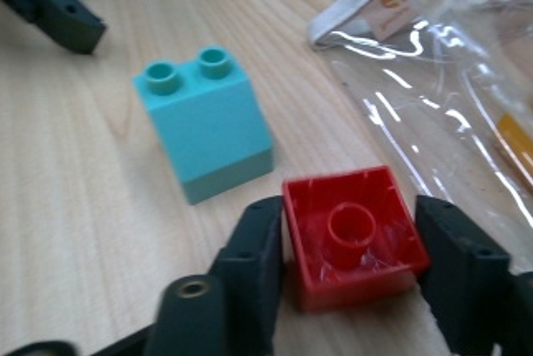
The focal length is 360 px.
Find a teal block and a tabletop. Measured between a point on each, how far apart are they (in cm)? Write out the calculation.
Teal block: pixel (204, 126), depth ≈ 10.8 cm
Tabletop: pixel (75, 249), depth ≈ 10.7 cm
Gap across the image ≈ 5.3 cm
Depth gap = 10.8 - 10.7 = 0.1 cm
Total distance = √(gap across the image² + depth gap²) = √(5.3² + 0.1²) = 5.3 cm
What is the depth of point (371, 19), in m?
0.156
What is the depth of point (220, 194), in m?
0.121
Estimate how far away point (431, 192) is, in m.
0.128
